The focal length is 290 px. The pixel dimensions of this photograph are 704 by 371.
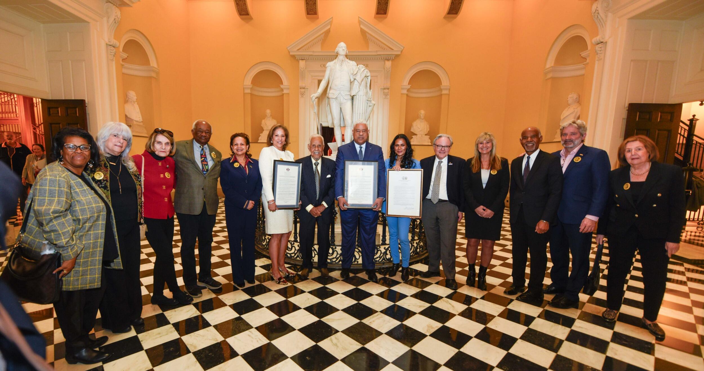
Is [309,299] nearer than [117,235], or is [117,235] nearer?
[117,235]

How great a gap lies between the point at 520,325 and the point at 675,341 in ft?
3.88

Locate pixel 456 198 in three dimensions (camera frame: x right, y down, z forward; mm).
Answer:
(1150, 145, 3234)

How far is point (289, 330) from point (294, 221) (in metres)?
1.88

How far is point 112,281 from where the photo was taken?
7.34 feet

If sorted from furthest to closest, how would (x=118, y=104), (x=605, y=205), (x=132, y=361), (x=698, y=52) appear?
(x=118, y=104), (x=698, y=52), (x=605, y=205), (x=132, y=361)

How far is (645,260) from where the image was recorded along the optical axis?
245 cm

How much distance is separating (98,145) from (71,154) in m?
0.25

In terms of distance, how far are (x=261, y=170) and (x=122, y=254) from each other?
1.36 meters

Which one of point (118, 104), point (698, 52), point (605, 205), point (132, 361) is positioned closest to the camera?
point (132, 361)

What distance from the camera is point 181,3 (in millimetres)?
9211

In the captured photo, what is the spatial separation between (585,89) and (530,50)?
2573mm

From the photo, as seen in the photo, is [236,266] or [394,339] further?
[236,266]

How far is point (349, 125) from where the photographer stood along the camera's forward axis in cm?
525

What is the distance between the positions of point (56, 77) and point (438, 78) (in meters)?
9.88

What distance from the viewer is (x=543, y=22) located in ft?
25.8

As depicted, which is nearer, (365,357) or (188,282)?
(365,357)

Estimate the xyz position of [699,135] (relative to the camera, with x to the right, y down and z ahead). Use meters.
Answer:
(11.95, -1.71, 10.05)

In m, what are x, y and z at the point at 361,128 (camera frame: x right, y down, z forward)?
(0.11, -0.63, 3.26)

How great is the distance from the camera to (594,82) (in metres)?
5.87

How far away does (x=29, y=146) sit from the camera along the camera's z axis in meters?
9.91

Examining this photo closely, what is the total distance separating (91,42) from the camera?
5582 mm

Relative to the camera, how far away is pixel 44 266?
1.57 metres
